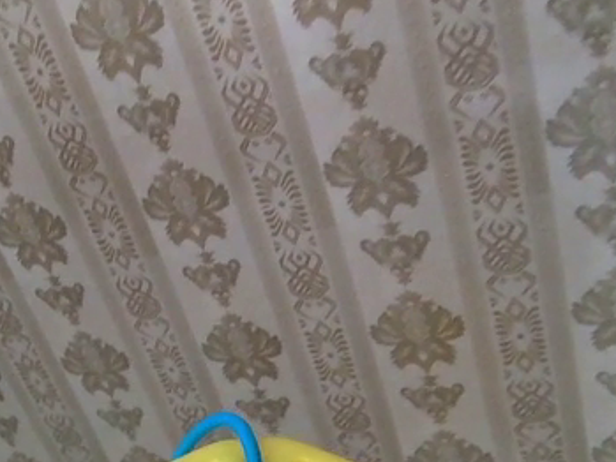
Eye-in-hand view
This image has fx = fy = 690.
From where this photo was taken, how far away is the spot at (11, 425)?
26.1 inches.
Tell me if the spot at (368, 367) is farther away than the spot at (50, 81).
Yes.
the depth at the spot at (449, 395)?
21.5 inches.
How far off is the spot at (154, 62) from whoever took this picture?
17.8 inches.
